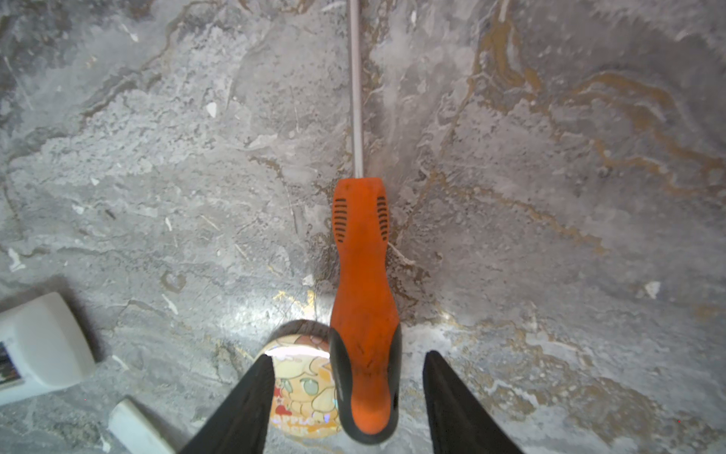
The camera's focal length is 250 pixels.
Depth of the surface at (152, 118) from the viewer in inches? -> approx. 4.7 in
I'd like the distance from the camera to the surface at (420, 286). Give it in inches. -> approx. 4.5 in
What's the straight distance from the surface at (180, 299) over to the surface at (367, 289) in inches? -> approx. 4.2 in
